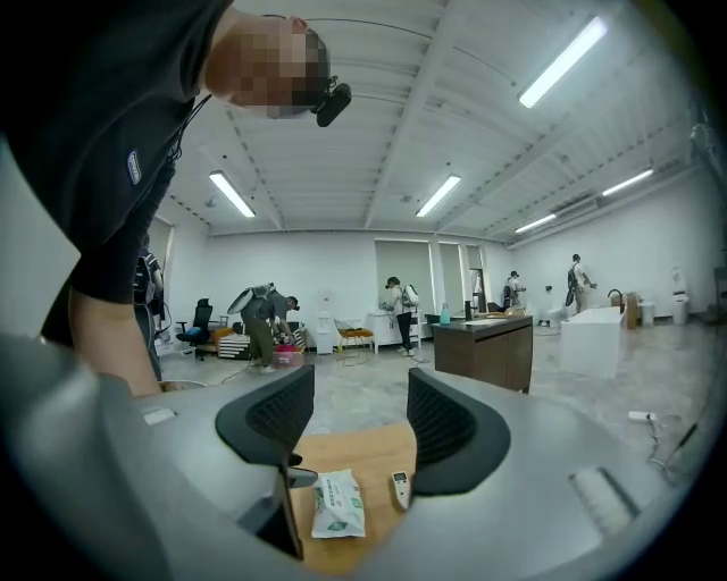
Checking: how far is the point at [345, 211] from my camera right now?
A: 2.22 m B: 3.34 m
B

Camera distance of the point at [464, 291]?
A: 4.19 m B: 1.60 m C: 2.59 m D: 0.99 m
A

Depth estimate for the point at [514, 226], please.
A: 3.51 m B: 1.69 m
A

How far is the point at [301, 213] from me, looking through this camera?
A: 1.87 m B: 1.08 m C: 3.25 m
C

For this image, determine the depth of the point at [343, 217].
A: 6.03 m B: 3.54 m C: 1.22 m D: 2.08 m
B

